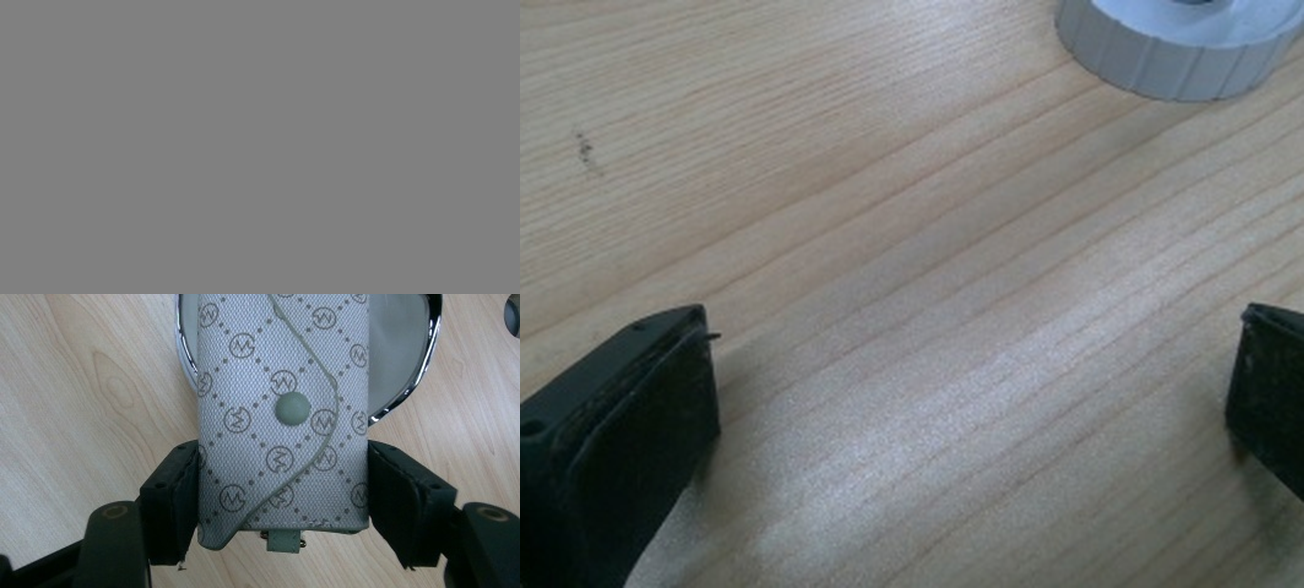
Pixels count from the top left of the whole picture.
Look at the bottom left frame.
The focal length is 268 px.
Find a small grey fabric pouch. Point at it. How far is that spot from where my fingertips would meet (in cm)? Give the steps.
Where the fingertips would meet: pixel (280, 456), depth ≈ 11.2 cm
Small grey fabric pouch: pixel (282, 411), depth ≈ 8.3 cm
Ahead = object depth - fingertip depth = 8.3 - 11.2 = -2.9 cm
Right of the fingertips ≈ -0.2 cm
Down from the fingertips ≈ -1.6 cm
Distance = √(ahead² + right² + down²) = √((-2.9)² + (-0.2)² + (-1.6)²) = 3.3 cm
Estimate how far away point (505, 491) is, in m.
0.29
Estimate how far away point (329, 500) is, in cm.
8.6
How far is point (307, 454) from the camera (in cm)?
8.5
